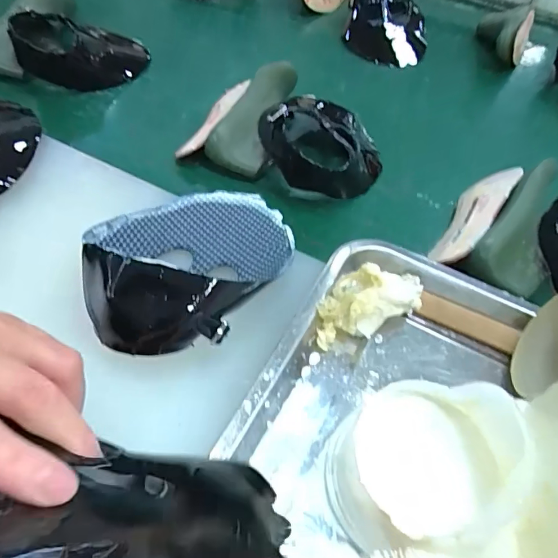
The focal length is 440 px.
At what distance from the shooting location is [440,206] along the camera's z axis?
0.51 meters

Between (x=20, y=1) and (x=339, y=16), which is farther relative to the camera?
(x=339, y=16)

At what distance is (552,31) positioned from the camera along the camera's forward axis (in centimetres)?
80.3

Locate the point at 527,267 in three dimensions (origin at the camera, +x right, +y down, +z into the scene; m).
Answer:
(0.239, -0.011, 0.427)

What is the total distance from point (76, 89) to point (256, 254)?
42.7cm

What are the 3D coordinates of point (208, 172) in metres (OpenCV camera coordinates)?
(-0.084, -0.127, 0.528)

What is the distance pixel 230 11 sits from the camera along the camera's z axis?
814 mm

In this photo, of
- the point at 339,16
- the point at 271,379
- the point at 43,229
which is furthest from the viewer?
the point at 339,16

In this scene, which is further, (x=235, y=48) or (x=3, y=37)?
(x=235, y=48)

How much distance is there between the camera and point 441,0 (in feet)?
2.84

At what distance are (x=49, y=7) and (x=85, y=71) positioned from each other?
9.4cm

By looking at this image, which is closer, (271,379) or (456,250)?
(271,379)

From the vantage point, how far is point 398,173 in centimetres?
55.5

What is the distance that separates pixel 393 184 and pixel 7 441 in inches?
18.78

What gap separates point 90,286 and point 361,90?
0.52 meters

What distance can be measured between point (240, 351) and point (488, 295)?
203 mm

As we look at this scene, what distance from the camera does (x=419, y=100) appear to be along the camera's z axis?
2.154 feet

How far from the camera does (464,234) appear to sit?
1.466 feet

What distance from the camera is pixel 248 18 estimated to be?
0.80 meters

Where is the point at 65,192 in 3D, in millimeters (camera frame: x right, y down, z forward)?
(-203, -82, 421)

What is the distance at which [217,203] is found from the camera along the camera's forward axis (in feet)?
1.37

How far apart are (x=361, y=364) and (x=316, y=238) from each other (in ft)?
0.57

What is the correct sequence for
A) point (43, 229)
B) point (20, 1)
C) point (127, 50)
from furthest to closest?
point (127, 50)
point (20, 1)
point (43, 229)
